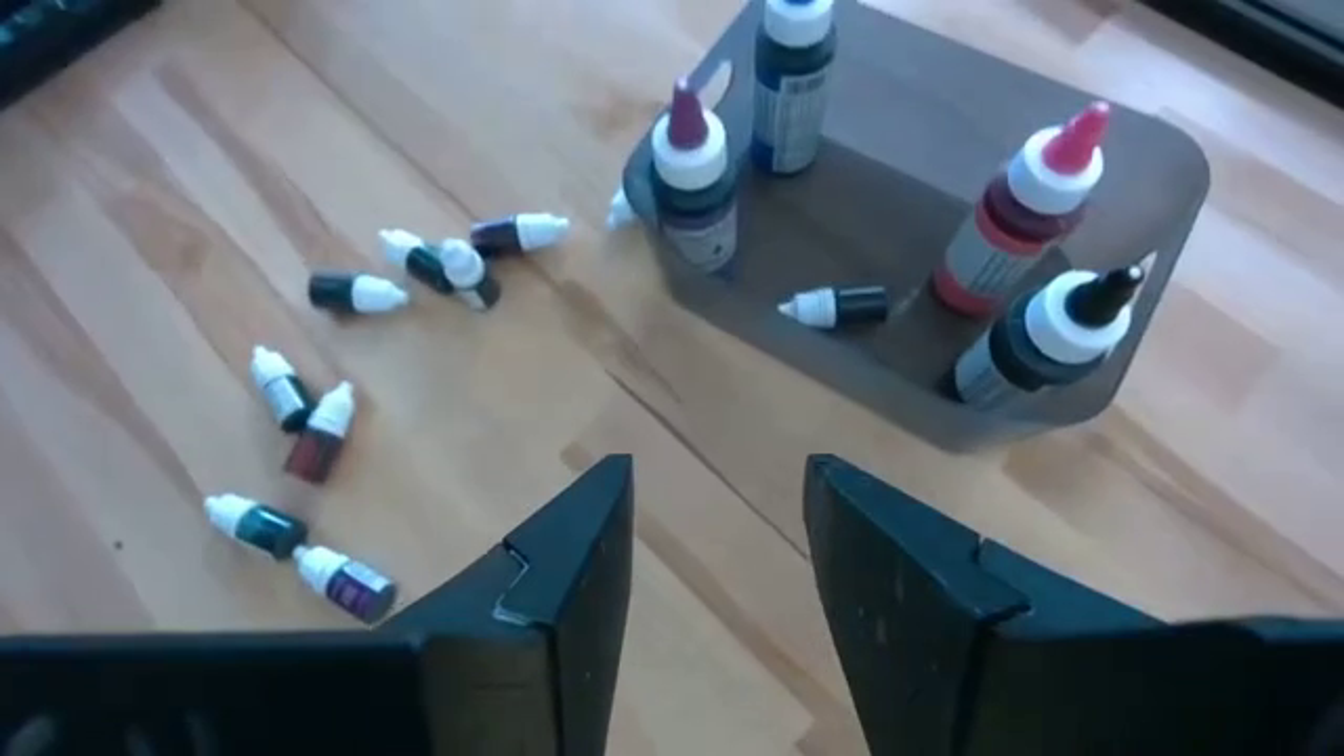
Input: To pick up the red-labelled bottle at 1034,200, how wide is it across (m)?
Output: approx. 0.033 m
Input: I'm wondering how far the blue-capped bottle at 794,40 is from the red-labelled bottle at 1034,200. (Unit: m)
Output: approx. 0.116 m
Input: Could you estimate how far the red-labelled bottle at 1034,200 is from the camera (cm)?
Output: approx. 24.2 cm
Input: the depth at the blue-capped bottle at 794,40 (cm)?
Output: approx. 28.1 cm
